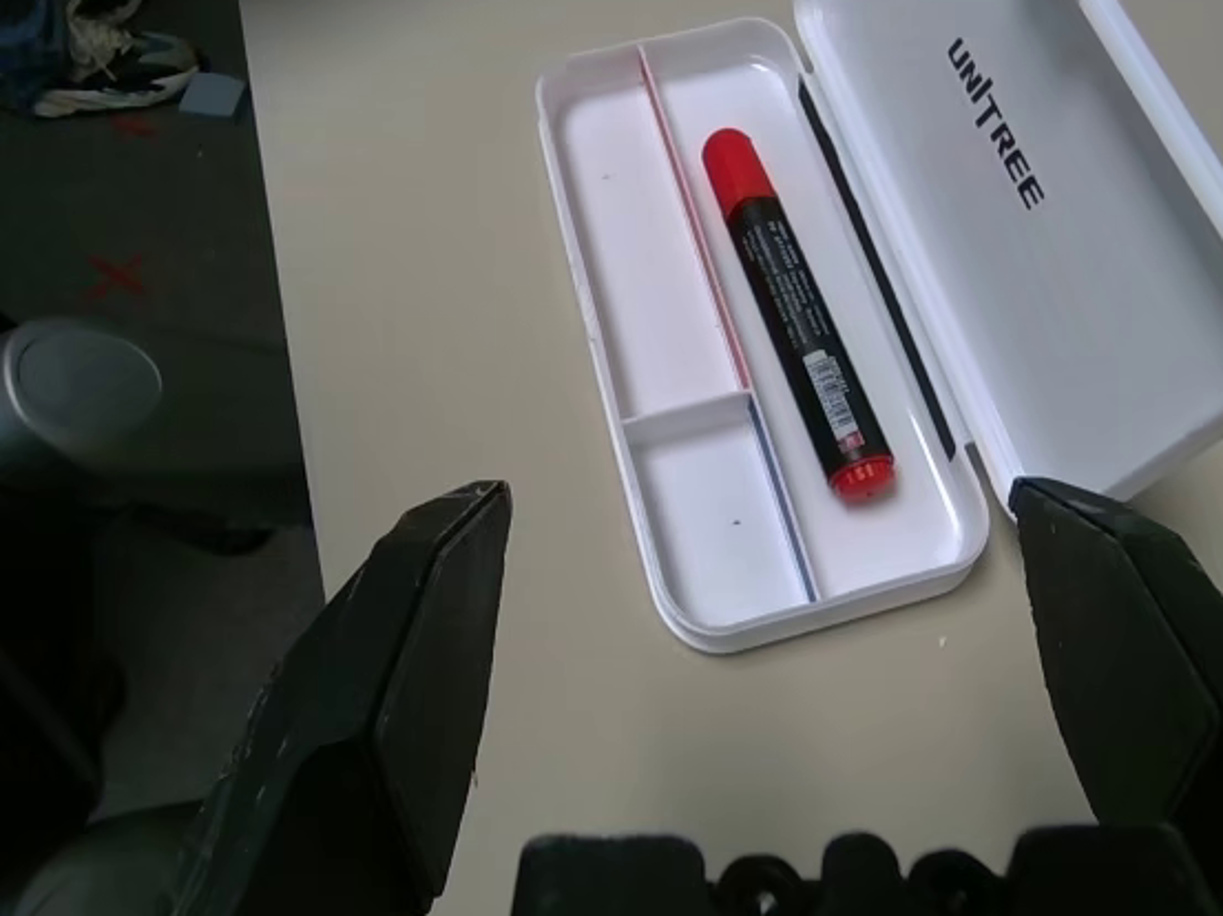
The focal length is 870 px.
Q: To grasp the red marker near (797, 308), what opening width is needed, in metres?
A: 0.017 metres
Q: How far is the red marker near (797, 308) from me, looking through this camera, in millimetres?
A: 243 millimetres
